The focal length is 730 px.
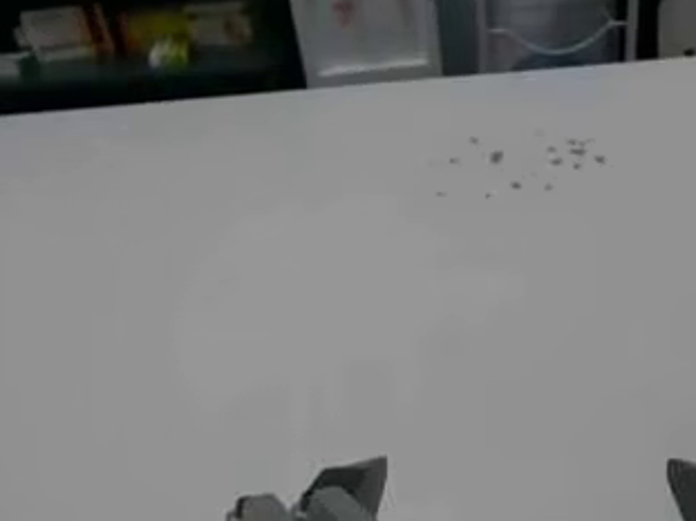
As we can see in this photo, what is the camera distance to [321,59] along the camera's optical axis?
1.636 meters

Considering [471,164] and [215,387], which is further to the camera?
[471,164]

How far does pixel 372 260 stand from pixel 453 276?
50 millimetres

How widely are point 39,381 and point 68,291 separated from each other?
75 mm

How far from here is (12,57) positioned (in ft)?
6.152

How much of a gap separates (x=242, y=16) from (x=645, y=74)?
1.435m

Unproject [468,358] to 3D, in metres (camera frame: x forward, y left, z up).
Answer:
(0.335, -0.057, -0.046)

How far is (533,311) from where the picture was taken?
1.161ft

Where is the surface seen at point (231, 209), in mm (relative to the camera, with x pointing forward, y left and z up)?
(493, 71, 32)

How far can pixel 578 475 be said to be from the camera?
0.269 m

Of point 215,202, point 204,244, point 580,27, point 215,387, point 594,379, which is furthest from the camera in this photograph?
point 580,27

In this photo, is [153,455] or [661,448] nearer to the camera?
[661,448]

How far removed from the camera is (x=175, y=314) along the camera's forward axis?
0.406 m

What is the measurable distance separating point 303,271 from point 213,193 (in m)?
0.124

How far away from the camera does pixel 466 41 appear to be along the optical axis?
1893 millimetres

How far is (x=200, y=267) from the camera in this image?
0.440 metres

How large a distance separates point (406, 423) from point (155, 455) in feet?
0.347

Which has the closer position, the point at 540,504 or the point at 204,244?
the point at 540,504

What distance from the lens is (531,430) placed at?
29.3 cm

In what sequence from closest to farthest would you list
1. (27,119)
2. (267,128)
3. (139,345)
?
1. (139,345)
2. (267,128)
3. (27,119)

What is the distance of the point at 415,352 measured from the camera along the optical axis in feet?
1.139

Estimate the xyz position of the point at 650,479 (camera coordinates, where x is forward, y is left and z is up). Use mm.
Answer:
(260, -115, -84)
